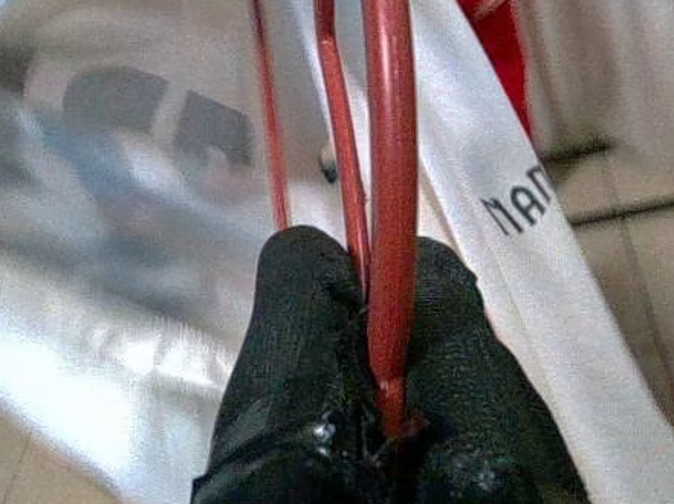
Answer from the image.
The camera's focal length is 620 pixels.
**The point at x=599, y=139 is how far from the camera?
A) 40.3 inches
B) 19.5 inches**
A)

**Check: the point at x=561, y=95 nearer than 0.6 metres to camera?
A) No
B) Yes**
A)

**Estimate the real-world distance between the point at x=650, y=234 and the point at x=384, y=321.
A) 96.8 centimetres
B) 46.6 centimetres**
A)

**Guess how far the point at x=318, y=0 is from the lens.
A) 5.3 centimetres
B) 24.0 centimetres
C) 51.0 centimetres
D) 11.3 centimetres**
D)

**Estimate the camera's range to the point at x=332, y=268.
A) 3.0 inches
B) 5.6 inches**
A)

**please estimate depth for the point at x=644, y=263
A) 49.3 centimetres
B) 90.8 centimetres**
B)

